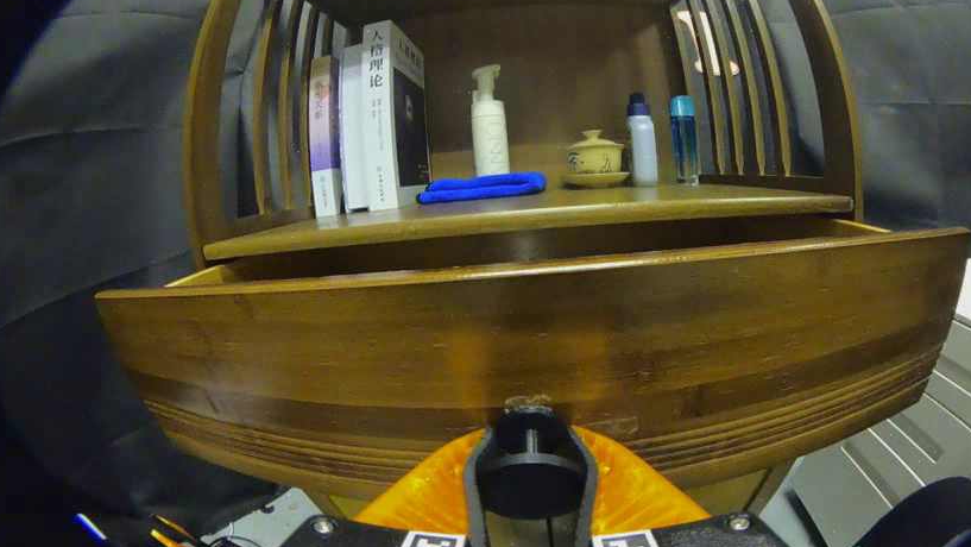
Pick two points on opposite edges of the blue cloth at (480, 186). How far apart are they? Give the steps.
Physical size: about 14.4 cm
Edge pixels: (421, 193), (545, 180)
Apparent size = sqrt((545 - 421)^2 + (193 - 180)^2) = 125 px
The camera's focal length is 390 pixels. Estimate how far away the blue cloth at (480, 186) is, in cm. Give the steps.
Distance from the camera = focal length * physical size / apparent size = 390 * 14.4 / 125 = 44.9 cm
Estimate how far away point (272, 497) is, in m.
0.677
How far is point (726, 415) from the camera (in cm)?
13.8
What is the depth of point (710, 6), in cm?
36.4
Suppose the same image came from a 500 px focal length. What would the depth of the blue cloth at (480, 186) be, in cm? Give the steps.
Distance from the camera = focal length * physical size / apparent size = 500 * 14.4 / 125 = 57.6 cm
